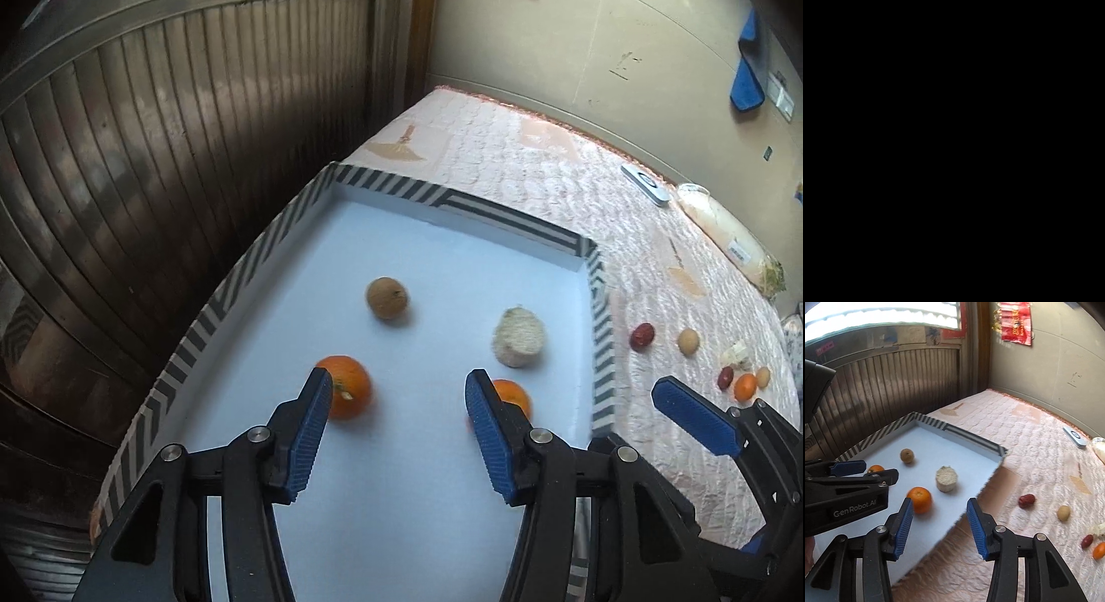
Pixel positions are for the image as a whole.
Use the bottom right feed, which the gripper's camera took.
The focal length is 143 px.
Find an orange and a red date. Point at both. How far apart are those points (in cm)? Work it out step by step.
Orange: pixel (919, 499), depth ~ 16.5 cm
Red date: pixel (1027, 500), depth ~ 16.7 cm
Gap across the image ~ 14.7 cm
Depth gap = 16.7 - 16.5 = 0.2 cm
Straight-line distance = sqrt(gap across the image**2 + depth gap**2) = sqrt(14.7**2 + 0.2**2) = 14.7 cm
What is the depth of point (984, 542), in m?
0.068
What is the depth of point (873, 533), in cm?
6.8
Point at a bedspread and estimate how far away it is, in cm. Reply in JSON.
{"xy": [1018, 440], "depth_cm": 28.3}
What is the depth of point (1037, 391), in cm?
52.2
